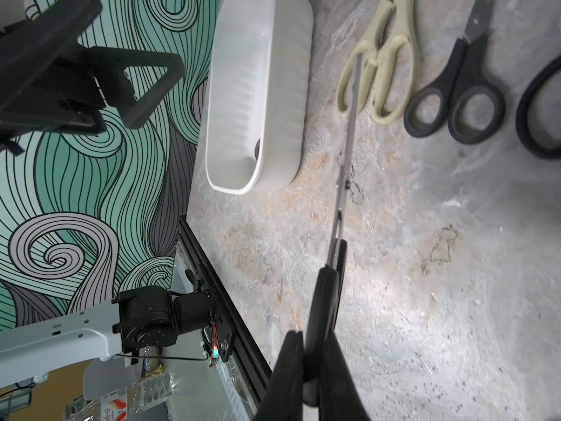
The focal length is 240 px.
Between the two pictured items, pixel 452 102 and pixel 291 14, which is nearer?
pixel 452 102

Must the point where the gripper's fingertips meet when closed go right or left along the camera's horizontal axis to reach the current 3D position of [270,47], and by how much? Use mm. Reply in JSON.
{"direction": "left", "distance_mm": 20}

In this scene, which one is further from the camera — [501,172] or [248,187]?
[248,187]

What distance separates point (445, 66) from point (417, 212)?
10.2 centimetres

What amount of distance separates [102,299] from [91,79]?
65.7cm

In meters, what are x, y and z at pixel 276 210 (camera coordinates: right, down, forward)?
(-0.003, -0.001, 0.330)

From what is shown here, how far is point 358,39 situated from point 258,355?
15.74 inches

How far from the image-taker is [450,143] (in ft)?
0.516

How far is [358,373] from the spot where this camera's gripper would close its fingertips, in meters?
0.168

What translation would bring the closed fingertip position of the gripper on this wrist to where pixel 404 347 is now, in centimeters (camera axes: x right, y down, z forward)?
(9.0, 5.5, 8.8)

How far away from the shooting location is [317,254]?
0.870 feet

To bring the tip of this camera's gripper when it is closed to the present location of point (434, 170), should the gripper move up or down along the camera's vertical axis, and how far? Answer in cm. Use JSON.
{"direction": "up", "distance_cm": 7.8}

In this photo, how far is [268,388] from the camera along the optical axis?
6.8cm

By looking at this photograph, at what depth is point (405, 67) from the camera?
0.184m

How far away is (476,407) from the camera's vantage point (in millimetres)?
144

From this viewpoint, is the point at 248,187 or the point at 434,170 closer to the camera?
the point at 434,170

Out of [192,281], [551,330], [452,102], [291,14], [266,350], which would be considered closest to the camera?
[551,330]

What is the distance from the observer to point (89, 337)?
0.369 meters

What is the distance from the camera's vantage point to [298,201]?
0.959 feet

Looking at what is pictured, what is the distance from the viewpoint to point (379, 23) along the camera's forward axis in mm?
193

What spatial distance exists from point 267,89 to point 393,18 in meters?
0.124

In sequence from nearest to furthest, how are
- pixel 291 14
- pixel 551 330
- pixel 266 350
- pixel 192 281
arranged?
pixel 551 330 → pixel 291 14 → pixel 266 350 → pixel 192 281

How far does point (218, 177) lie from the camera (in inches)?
13.86

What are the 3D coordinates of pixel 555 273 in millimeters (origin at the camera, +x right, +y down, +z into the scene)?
(152, 32, 114)

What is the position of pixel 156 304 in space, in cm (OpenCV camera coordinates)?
(-20.1, 14.4, 41.6)

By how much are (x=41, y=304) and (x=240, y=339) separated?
1.814ft

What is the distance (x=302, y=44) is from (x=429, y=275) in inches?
9.94
